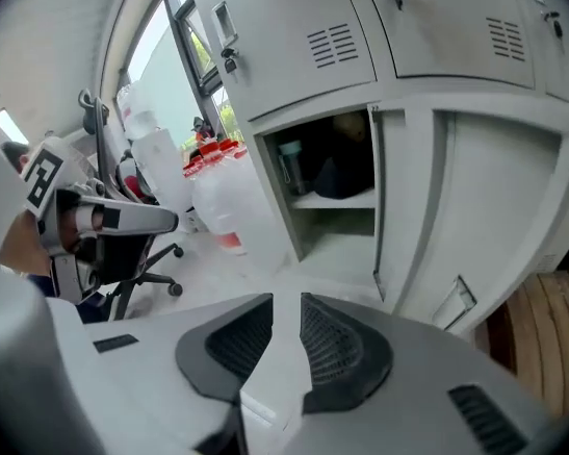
Find the depth of pixel (284, 351). (in centimeters) Just the number.
Answer:
37.7
How far from the camera would you say pixel (273, 188) is? (in centimeters) Just the number.
Answer:
39.0
Tell me how far into the scene pixel (295, 328) sits, measured from the camera. (in centimeters) Just the number.
Answer:
41.5
Please determine whether pixel (356, 226) is closer to the camera than pixel (276, 198).
Answer:
no
Give the depth of pixel (364, 95) relative to the camera. (in centimeters) Just the number.
Answer:
17.6
what depth is pixel (196, 179) at
(in centimeters) Just the number.
Answer:
44.6
